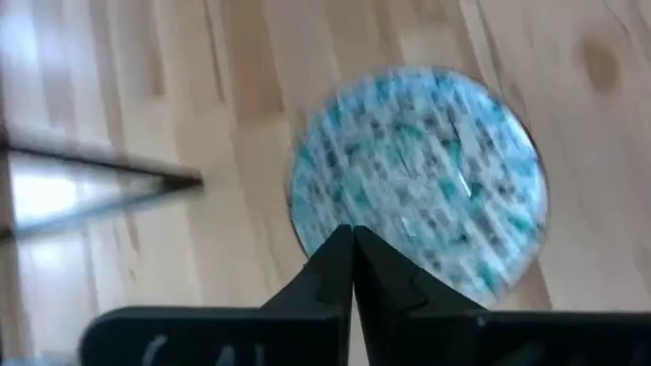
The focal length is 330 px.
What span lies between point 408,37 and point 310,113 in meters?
0.079

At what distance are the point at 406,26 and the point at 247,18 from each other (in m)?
0.114

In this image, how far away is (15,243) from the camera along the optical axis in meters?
0.266

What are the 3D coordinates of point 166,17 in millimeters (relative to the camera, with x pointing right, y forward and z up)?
(-126, 255, 132)

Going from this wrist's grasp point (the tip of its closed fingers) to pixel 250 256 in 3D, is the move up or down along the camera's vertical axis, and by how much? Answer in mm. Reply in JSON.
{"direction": "down", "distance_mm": 28}

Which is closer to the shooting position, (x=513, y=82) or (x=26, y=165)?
(x=513, y=82)

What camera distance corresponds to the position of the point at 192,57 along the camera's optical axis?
0.807 ft

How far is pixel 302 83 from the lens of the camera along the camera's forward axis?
8.82 inches

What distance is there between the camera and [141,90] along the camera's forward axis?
254mm

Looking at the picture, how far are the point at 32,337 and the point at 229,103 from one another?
0.773 ft

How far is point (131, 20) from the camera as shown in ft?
0.861

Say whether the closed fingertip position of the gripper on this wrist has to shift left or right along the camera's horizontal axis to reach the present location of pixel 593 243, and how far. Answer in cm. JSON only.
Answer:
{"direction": "right", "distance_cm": 13.4}

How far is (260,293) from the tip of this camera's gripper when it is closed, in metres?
0.130

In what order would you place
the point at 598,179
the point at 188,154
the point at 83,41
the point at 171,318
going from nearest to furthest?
the point at 171,318
the point at 598,179
the point at 188,154
the point at 83,41

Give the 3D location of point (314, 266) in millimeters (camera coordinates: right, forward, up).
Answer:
(-3, 74, -18)

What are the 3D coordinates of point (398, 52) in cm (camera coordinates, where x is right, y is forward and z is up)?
(4.5, 21.0, 8.6)

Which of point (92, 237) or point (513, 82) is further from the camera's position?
point (92, 237)

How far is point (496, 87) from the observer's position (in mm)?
194

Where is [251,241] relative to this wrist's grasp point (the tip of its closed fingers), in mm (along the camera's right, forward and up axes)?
(-61, 112, -18)

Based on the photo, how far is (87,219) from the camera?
0.254 meters

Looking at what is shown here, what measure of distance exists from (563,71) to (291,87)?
164 mm

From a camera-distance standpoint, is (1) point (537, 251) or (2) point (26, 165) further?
(2) point (26, 165)

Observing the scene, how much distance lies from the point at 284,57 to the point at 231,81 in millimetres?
42

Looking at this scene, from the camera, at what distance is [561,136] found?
0.604ft

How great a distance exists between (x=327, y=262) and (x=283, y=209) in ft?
0.475

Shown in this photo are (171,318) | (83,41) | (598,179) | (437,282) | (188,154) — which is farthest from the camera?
(83,41)

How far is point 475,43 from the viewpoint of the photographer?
200mm
